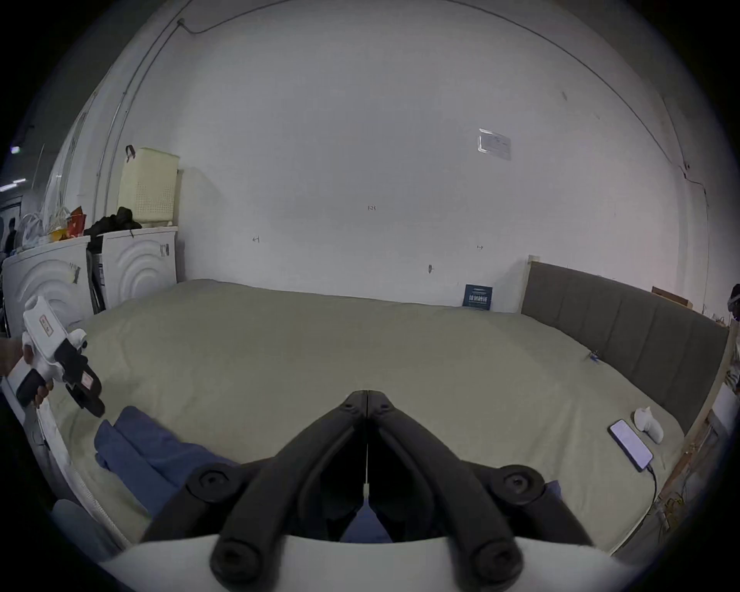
[request] The spot at (352, 369) — depth?
(a) 19.0 inches
(b) 45.9 inches
(c) 29.5 inches
(d) 71.3 inches
[reply] a
[request] For this image, determine the depth of the spot at (358, 141).
(a) 142.7 inches
(b) 276.5 inches
(c) 38.0 inches
(d) 73.6 inches
[reply] c
[request] If I'm looking through this camera, how far away is the spot at (266, 205)?
(a) 41.7 inches
(b) 11.1 inches
(c) 21.5 inches
[reply] a
[request] From the camera, how far is the spot at (262, 303)?
(a) 71.4 inches
(b) 33.5 inches
[reply] b
[request] Give the 3D distance separating the spot at (262, 303) and the spot at (517, 181).
(a) 58.5 inches
(b) 8.4 inches
(c) 16.1 inches
(d) 30.7 inches
[reply] a
[request] Does the gap between the lens and the spot at (517, 181) exceed 20 inches?
(a) Yes
(b) No
[reply] a
